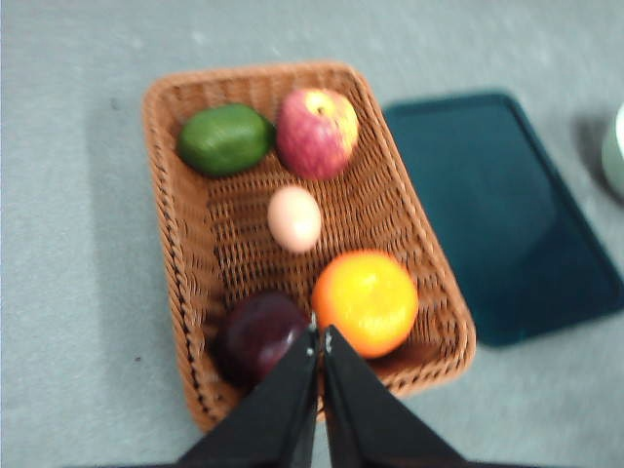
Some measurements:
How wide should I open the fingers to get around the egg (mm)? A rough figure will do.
44 mm.

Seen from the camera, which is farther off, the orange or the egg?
The egg.

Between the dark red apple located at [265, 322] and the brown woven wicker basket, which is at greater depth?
The brown woven wicker basket.

